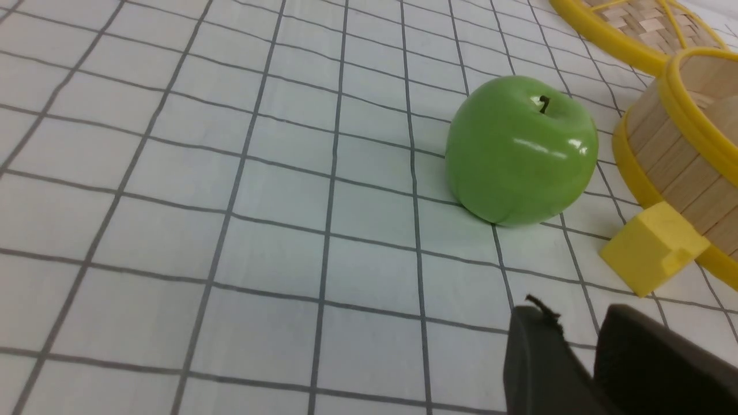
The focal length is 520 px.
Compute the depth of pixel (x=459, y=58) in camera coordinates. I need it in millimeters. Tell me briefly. The estimated depth of pixel (x=459, y=58) from the camera is 422 mm.
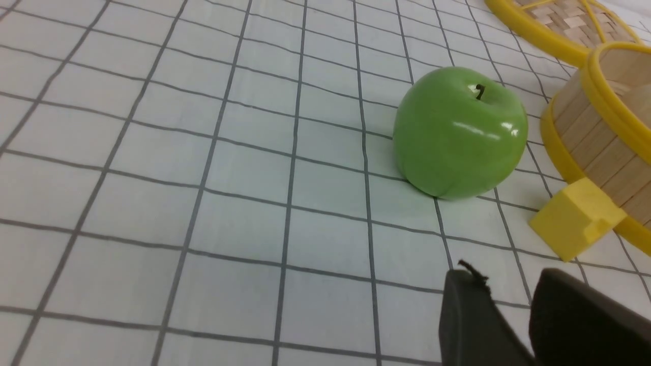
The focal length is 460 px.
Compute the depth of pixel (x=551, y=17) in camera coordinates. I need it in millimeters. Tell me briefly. The estimated depth of pixel (x=551, y=17) from the camera is 528 mm.
